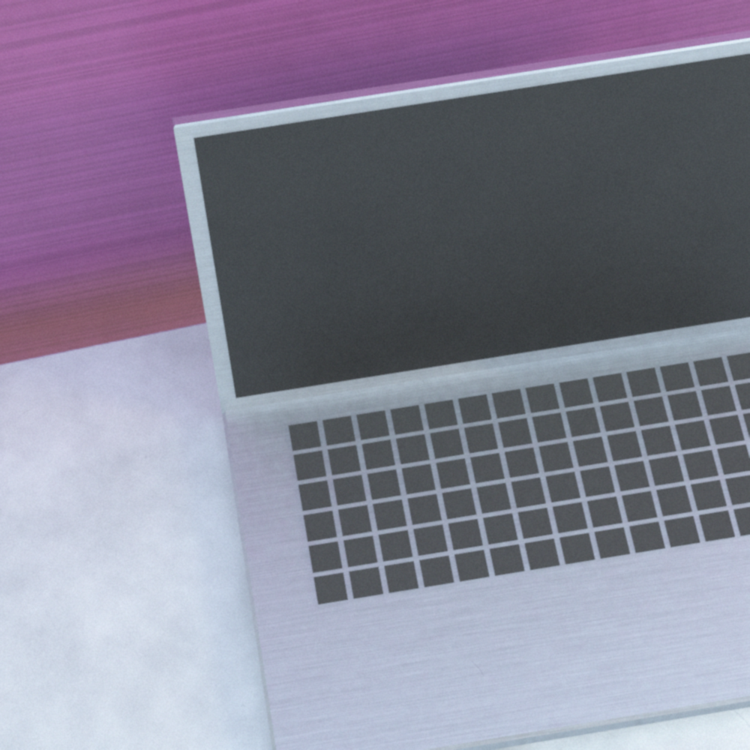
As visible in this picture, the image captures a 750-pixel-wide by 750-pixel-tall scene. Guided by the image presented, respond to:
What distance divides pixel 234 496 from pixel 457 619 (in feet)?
0.469

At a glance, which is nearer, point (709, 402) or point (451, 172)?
point (451, 172)

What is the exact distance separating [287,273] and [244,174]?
0.073 metres

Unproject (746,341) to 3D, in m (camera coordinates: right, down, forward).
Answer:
(0.208, -0.019, 1.380)

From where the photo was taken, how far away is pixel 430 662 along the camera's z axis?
128.5 cm

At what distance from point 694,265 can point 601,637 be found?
21.2cm

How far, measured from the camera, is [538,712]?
1.268 m

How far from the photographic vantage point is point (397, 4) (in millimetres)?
1273

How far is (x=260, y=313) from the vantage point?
4.336ft

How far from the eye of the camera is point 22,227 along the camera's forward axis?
1363 mm

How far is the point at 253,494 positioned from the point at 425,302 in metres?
0.140

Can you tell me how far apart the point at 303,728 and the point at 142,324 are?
30.8 centimetres

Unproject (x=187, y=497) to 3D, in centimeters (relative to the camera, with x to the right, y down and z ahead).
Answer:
(-10.3, 6.7, 135.5)

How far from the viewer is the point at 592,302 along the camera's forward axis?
1.353m

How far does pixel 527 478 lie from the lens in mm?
1340

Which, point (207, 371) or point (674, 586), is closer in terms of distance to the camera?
point (674, 586)

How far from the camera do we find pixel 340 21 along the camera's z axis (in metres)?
1.275

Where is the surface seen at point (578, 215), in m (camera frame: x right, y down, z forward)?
(0.108, -0.084, 1.306)

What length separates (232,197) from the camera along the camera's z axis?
4.143 feet

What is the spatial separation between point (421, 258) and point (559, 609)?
0.199m
